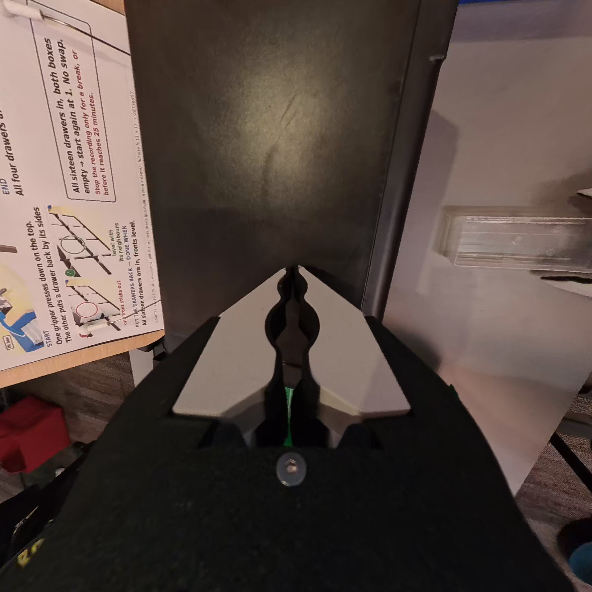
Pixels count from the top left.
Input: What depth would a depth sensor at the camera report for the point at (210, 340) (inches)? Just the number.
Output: 3.4
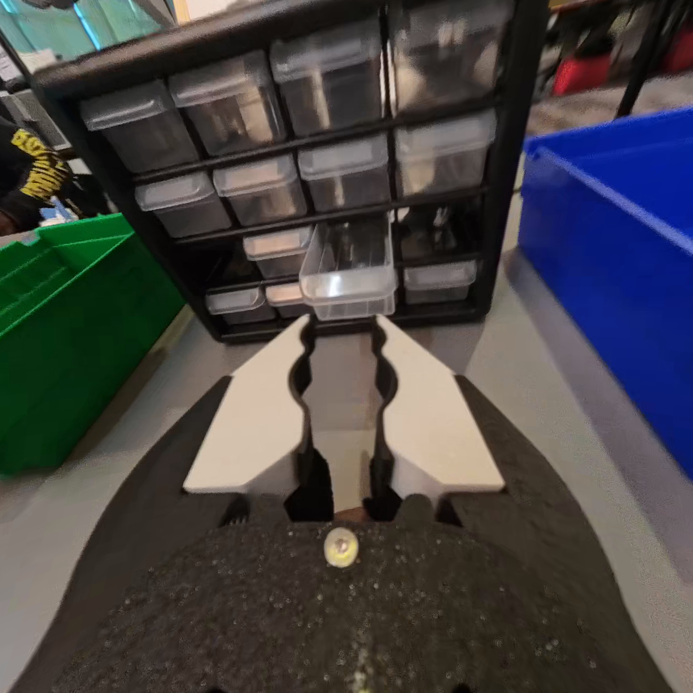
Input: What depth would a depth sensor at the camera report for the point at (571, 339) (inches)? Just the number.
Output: 9.1
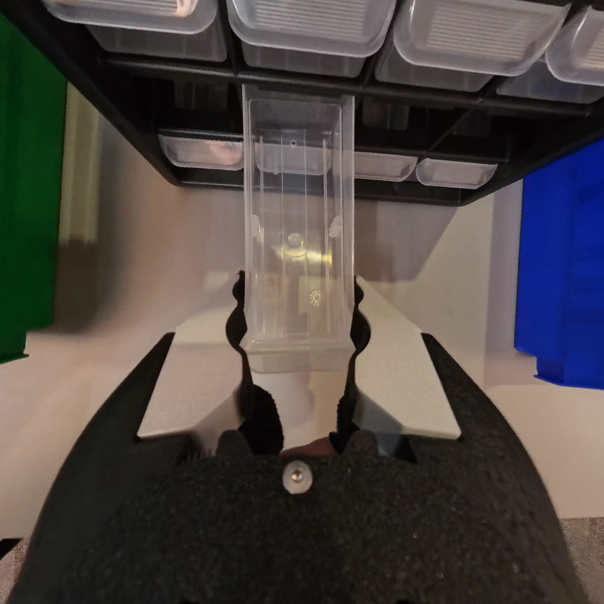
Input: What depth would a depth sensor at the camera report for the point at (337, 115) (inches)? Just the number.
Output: 5.4
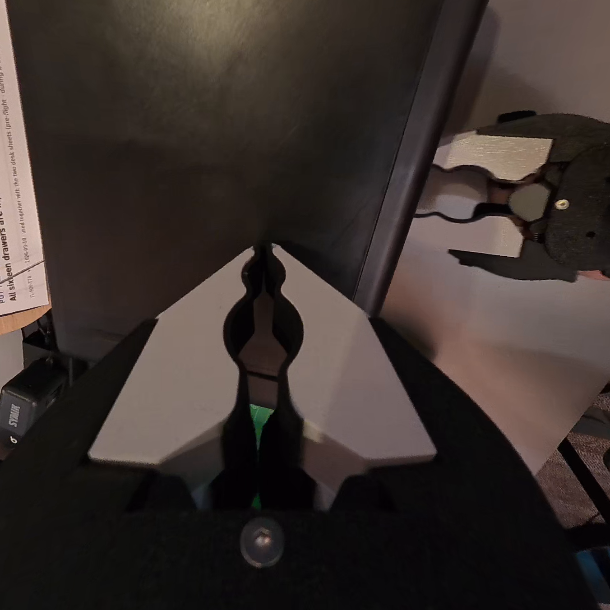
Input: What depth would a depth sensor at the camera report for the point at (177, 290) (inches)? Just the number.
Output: 6.4
